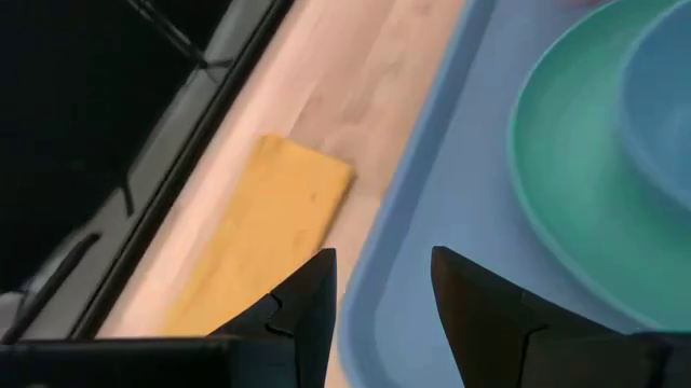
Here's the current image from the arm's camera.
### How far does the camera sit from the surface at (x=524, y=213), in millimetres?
246 mm

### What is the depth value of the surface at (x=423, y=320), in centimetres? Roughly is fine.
25 cm

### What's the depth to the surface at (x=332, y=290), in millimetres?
91 mm

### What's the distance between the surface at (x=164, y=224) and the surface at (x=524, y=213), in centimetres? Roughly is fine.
38 cm

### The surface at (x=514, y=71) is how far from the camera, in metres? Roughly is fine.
0.30 m

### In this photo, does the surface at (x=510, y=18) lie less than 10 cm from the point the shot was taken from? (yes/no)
no

